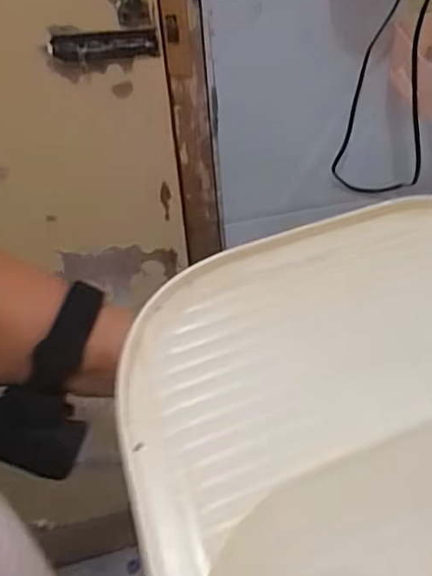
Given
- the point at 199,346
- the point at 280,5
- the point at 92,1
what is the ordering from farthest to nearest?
the point at 92,1 > the point at 280,5 > the point at 199,346

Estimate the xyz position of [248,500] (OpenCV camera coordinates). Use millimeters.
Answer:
(14, 77, 238)

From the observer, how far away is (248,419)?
0.25 m

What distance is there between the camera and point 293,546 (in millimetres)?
231

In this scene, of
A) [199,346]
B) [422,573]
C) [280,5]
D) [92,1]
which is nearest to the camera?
[422,573]

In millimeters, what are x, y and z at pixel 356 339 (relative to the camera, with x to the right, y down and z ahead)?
(64, 22, 263)

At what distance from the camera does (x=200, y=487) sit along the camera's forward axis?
9.47 inches

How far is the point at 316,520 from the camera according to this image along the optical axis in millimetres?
235

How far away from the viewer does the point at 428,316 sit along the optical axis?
0.870 ft

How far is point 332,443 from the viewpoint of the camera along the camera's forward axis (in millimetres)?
245

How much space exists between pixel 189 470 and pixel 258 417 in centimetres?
3.2

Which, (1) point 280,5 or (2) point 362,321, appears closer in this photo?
(2) point 362,321

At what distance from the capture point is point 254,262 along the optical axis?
28.5 cm

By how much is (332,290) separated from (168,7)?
1.205 feet

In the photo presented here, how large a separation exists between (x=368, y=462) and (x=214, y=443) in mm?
61

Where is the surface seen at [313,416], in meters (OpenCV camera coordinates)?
(0.041, 0.051, 0.250)

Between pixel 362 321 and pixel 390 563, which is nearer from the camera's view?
pixel 390 563

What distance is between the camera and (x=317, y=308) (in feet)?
0.89

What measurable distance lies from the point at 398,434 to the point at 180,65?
0.44 meters

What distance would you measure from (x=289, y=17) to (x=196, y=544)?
1.570 ft

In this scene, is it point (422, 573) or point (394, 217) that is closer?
point (422, 573)

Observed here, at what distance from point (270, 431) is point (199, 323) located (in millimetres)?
56

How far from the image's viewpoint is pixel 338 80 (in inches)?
23.41
